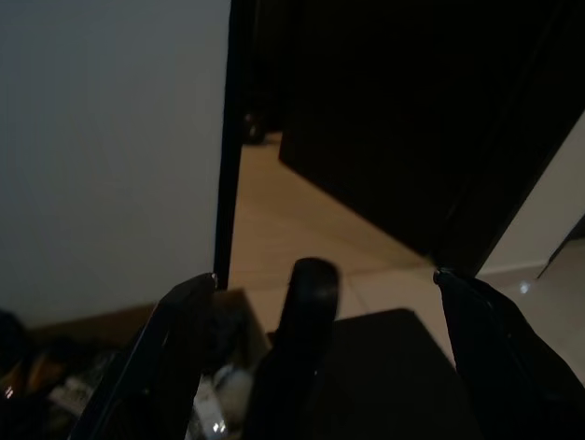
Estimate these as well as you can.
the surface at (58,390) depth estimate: 0.518 m.
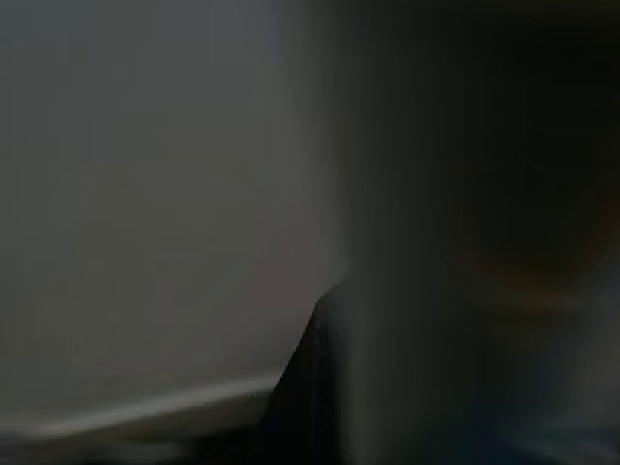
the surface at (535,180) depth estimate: 0.100 m.
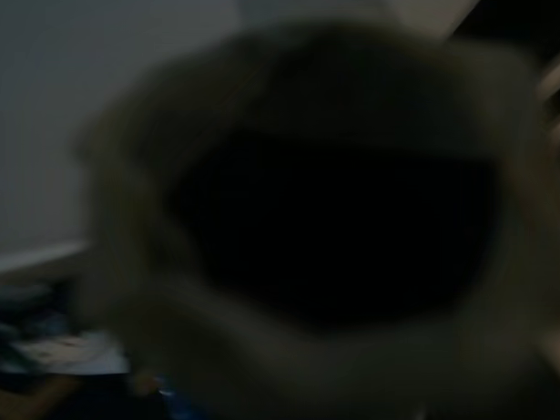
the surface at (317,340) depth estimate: 0.069 m.
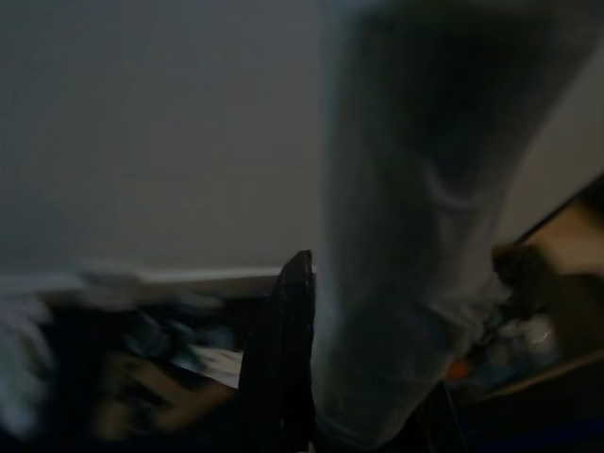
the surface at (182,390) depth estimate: 0.609 m.
